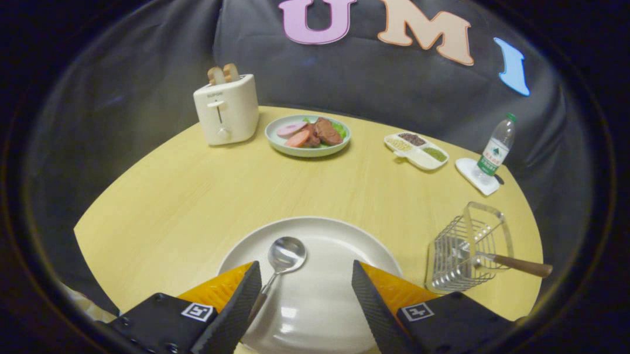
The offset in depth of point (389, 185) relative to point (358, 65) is -19.7 centimetres.
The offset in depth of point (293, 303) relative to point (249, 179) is -18.8 centimetres.
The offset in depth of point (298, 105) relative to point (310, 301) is 57.4 centimetres.
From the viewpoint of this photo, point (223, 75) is 39.7 centimetres away.
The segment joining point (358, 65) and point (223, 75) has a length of 43.6 centimetres.
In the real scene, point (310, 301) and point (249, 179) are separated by 26.9 centimetres, point to point.
